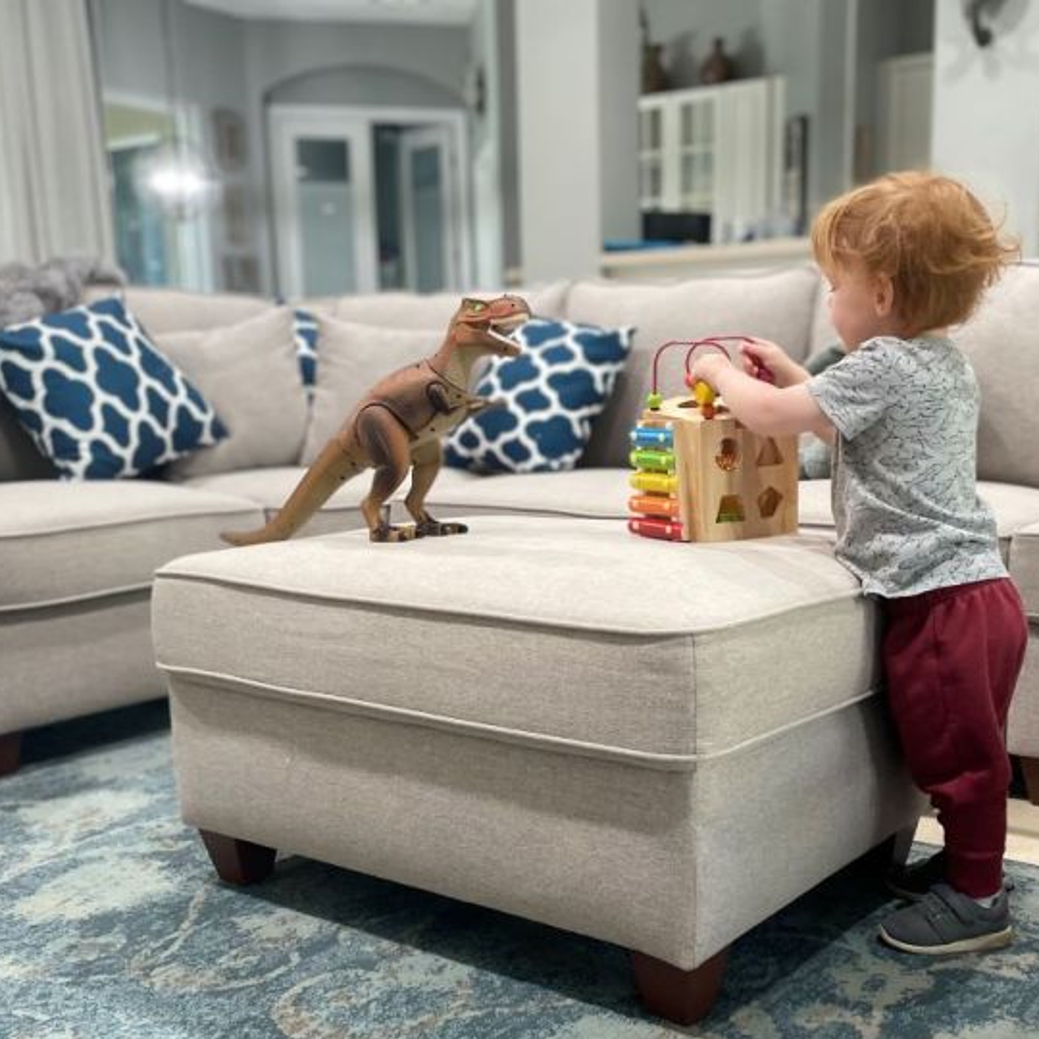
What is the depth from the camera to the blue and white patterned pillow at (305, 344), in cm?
327.1
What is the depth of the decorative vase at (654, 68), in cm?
839.1
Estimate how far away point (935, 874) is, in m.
1.690
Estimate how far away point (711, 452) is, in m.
1.648
